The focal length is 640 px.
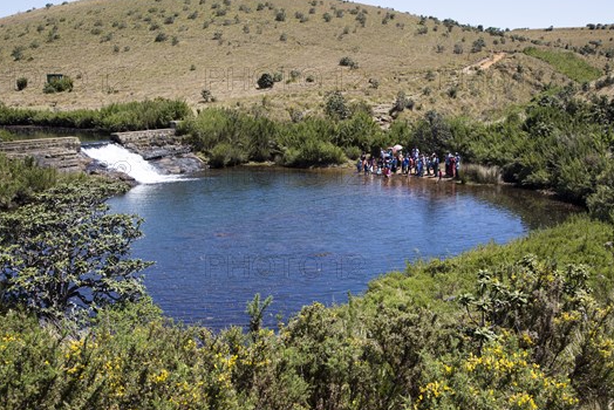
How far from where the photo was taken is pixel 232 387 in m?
6.81

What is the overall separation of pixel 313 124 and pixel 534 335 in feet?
123

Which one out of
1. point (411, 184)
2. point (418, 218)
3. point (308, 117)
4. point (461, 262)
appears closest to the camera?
point (461, 262)

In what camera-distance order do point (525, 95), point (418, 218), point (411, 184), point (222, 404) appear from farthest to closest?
point (525, 95)
point (411, 184)
point (418, 218)
point (222, 404)

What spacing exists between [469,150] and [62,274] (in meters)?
30.3

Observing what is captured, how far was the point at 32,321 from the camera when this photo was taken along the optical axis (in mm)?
10073

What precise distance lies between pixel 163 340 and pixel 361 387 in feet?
8.33

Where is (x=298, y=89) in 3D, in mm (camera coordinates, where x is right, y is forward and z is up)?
(-795, 58371, 10523)

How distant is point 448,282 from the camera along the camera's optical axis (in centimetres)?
1598

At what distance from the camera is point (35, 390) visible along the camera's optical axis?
20.4 ft

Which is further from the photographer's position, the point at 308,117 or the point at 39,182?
the point at 308,117

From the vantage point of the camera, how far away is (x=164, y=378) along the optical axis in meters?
6.30

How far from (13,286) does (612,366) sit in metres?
10.5

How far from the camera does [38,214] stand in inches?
534

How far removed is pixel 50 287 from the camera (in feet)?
43.7

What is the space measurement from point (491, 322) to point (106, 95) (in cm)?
5675

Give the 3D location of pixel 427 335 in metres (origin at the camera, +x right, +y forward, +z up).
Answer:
(1.49, 7.92, -1.62)

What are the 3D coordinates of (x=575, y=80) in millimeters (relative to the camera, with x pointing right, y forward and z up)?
(30568, 72146, 14186)

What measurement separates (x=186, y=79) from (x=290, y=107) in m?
16.4

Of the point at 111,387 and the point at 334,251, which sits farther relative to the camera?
the point at 334,251

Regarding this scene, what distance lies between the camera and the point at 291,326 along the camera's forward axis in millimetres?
8936

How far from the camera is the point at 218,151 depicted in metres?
42.3

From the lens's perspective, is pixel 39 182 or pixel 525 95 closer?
pixel 39 182
